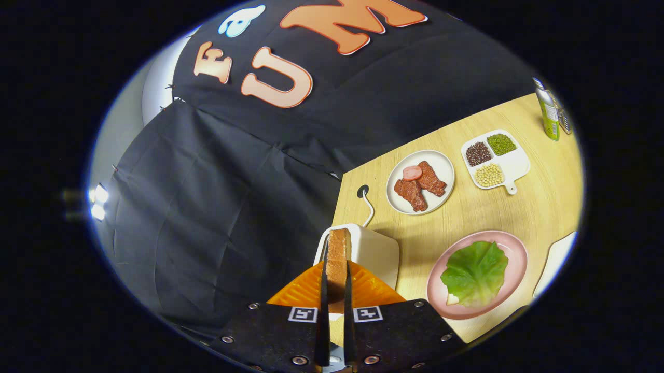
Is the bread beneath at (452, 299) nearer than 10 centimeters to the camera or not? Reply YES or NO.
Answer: NO
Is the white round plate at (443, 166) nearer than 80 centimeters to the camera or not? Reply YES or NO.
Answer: YES
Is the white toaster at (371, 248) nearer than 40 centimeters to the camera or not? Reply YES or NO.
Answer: YES
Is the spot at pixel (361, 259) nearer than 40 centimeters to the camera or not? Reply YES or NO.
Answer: YES
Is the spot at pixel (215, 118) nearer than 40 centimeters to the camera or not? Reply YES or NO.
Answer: NO
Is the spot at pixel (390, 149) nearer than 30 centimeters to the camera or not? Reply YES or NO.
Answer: NO
